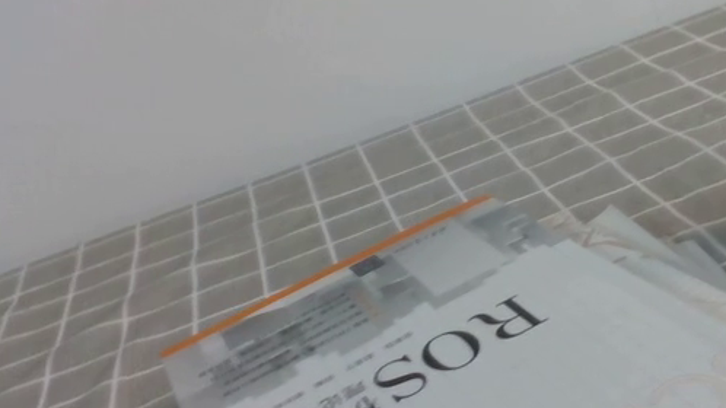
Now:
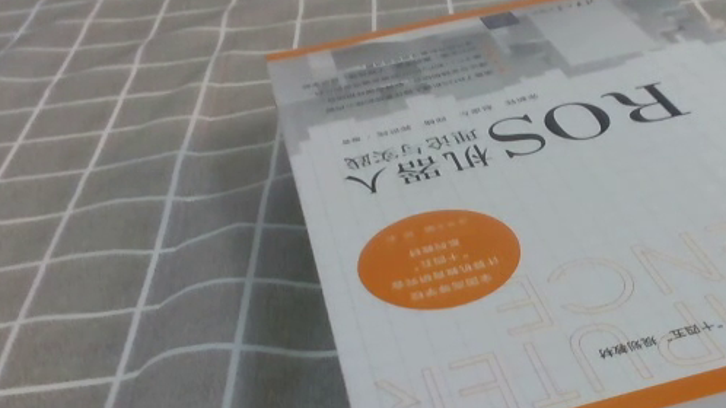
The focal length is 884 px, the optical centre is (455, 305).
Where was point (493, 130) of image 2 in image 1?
[378, 378]
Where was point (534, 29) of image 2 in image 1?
[399, 268]
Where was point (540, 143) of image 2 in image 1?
[421, 381]
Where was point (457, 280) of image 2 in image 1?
out of view
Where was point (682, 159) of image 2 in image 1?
[549, 367]
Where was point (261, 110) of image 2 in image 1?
[172, 392]
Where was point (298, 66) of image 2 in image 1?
[191, 355]
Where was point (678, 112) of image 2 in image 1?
[537, 321]
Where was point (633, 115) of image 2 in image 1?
[499, 333]
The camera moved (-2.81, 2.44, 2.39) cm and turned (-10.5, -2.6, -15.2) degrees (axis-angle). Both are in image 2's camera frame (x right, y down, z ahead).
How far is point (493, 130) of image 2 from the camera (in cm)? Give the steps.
In image 1: (378, 378)
Lens distortion: small
With the camera's turn undone = (378, 378) rotated by (10.5, 2.6, 15.2) degrees = (423, 200)
Disparity in x = 423 − 493 = -70 px
Pixels from centre = 423 − 455 = -32 px
Depth = (focal length × move right − pixels from centre × move ahead) / disparity = (884 × (-2.81) − (-32) × 2.39) / (-70) = (-2484.04 − (-76.48)) / (-70) = -2407.56 / (-70) = 34.4 cm
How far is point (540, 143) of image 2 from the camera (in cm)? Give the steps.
In image 1: (421, 381)
Lens distortion: small
With the camera's turn undone = (421, 381) rotated by (10.5, 2.6, 15.2) degrees = (463, 214)
Disparity in x = 463 − 540 = -77 px
Pixels from centre = 463 − 455 = 8 px
Depth = (focal length × move right − pixels from centre × move ahead) / disparity = (884 × (-2.81) − 8 × 2.39) / (-77) = (-2484.04 − 19.12) / (-77) = -2503.16 / (-77) = 32.5 cm
